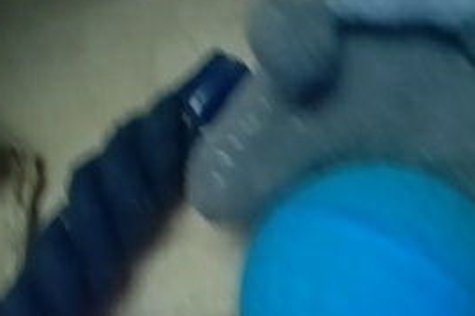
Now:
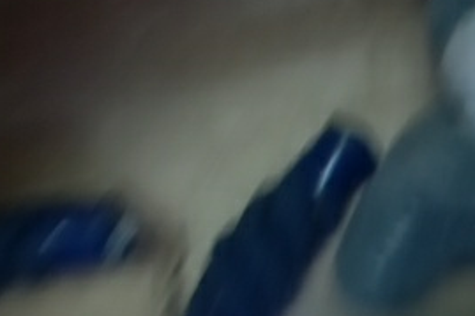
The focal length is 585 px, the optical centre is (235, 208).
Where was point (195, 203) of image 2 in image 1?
[56, 131]
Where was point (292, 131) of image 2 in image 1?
[155, 54]
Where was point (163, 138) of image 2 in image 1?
[27, 67]
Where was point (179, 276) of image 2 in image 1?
[37, 212]
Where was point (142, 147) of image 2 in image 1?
[5, 76]
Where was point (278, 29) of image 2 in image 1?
out of view
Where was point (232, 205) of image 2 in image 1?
[94, 131]
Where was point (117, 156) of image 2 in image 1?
out of view
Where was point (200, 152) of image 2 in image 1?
[63, 79]
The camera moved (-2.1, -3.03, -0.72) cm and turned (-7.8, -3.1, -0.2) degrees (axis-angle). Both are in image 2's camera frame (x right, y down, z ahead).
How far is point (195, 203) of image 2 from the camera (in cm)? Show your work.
In image 1: (56, 131)
Lens distortion: small
Without the rotation = (56, 131) rotated by (7.8, 3.1, 0.2) degrees = (86, 49)
Shift in y = 49 − 203 = -154 px
Pixels from centre = 49 − 208 = -159 px
Depth = (focal length × move down − pixels from centre × move ahead) ÷ shift = (585 × (-3.03) − (-159) × (-0.72)) ÷ (-154) = (-1772.55 − 114.48) ÷ (-154) = -1887.03 ÷ (-154) = 12.3 cm
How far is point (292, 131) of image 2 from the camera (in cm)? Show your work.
In image 1: (155, 54)
Lens distortion: small
Without the rotation = (155, 54) rotated by (7.8, 3.1, 0.2) degrees = (185, -34)
Shift in y = -34 − 131 = -165 px
Pixels from centre = -34 − 208 = -242 px
Depth = (focal length × move down − pixels from centre × move ahead) ÷ shift = (585 × (-3.03) − (-242) × (-0.72)) ÷ (-165) = (-1772.55 − 174.24) ÷ (-165) = -1946.79 ÷ (-165) = 11.8 cm
